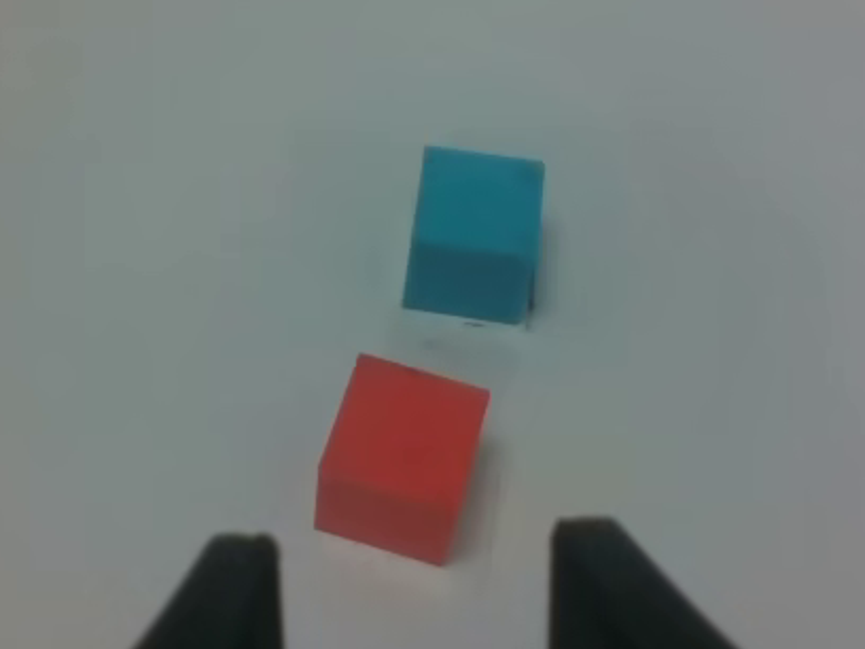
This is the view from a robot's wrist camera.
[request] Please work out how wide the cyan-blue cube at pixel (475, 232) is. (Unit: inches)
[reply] 1.6 in
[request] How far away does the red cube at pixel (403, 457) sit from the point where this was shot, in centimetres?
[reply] 36.4 cm
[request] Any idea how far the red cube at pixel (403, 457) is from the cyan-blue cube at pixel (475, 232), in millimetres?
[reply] 84 mm
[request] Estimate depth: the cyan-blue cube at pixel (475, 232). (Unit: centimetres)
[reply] 41.1 cm
